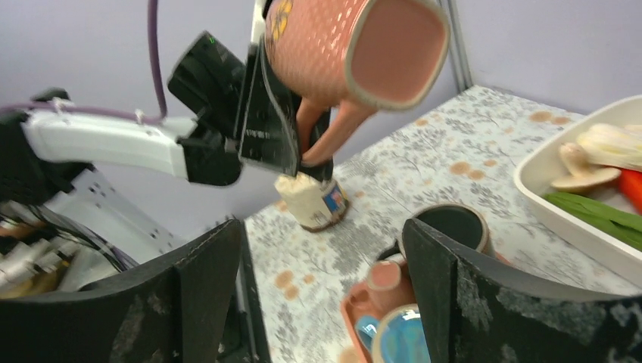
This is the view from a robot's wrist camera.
how far ahead of the gripper tips is the blue mug along its axis
Around 7 millimeters.
How far must the fingertips go to be at the small cup seen at [456, 219]?
Around 289 millimeters.
Relative to the gripper, is the blue mug on the left?
No.
